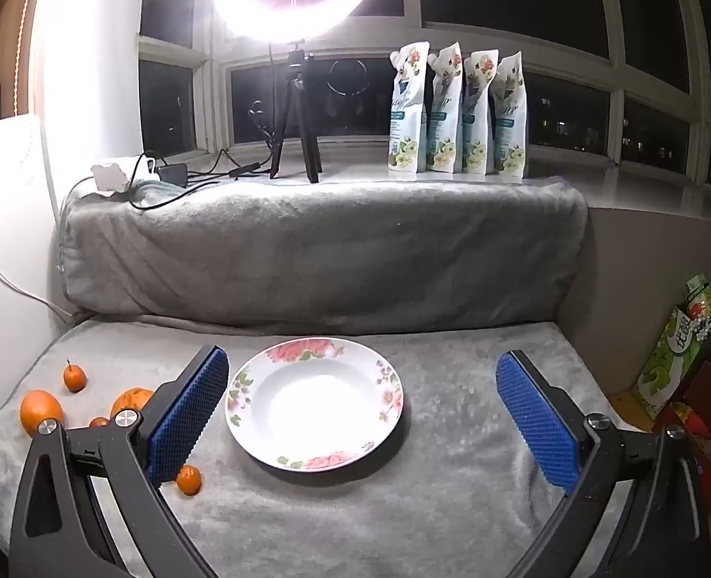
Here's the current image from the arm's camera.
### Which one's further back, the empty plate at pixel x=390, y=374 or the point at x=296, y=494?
My answer is the empty plate at pixel x=390, y=374.

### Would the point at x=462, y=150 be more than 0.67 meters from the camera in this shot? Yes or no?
No.

